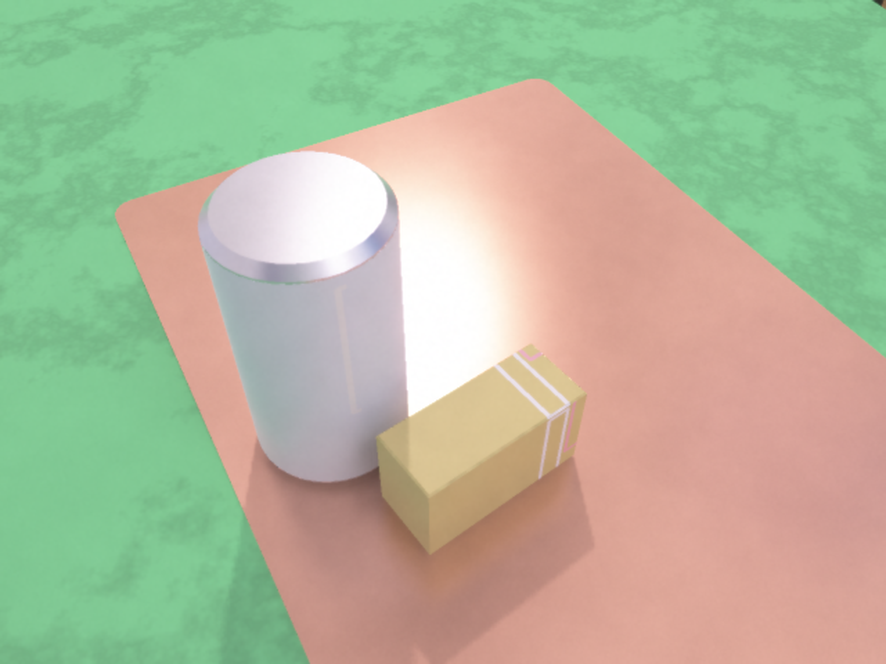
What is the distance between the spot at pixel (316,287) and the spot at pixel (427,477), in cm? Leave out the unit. 8.2
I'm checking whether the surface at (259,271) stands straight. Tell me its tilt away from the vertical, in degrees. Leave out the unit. 44
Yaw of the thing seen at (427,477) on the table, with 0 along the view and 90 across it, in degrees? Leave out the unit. 53
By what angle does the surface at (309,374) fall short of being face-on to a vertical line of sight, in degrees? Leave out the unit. 90
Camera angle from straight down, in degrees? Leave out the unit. 42
